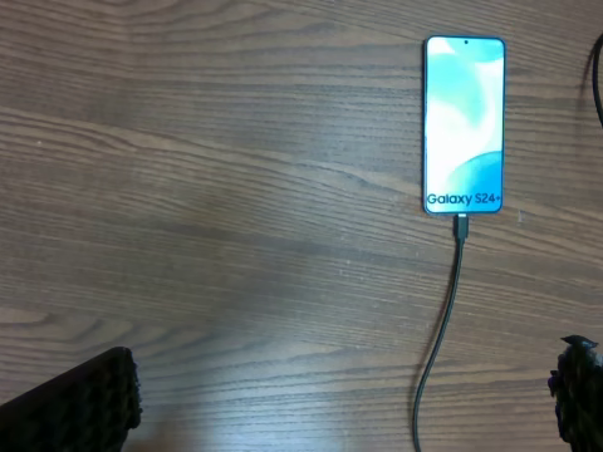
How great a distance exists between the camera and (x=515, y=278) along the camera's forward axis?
0.379 metres

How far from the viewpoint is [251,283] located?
36.5 cm

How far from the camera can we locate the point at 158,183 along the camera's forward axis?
1.159 feet

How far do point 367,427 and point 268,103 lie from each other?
1.023ft

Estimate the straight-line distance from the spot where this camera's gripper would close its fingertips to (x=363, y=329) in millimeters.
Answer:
291

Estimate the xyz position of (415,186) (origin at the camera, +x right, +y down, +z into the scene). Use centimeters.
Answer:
(10.4, -3.6, 36.6)

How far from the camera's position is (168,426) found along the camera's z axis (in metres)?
0.372

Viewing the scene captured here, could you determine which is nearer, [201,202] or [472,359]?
[201,202]

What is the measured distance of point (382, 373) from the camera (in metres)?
0.379

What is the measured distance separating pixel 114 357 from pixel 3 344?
35.1cm

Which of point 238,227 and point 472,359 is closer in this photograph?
point 238,227

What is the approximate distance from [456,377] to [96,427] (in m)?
0.374

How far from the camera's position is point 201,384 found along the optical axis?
0.371 m

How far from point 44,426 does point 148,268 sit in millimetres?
309

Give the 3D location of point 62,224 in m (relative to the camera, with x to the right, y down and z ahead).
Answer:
(-0.197, -0.002, 0.352)

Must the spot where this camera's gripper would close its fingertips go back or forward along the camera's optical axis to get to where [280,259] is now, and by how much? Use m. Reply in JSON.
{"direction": "forward", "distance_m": 0.270}

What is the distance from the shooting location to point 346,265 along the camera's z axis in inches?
14.51

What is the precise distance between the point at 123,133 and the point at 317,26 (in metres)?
0.186

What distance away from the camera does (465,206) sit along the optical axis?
36.1cm

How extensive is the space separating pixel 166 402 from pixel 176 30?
1.046ft

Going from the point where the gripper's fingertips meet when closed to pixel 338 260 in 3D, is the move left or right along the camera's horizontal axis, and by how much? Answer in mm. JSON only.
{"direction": "right", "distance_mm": 27}

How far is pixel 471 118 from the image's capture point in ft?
1.166

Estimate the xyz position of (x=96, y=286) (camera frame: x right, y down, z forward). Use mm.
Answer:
(-173, 52, 358)

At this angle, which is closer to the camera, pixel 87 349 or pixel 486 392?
pixel 87 349

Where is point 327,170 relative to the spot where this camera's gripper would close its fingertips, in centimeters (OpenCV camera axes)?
(1.6, -8.3, 26.5)
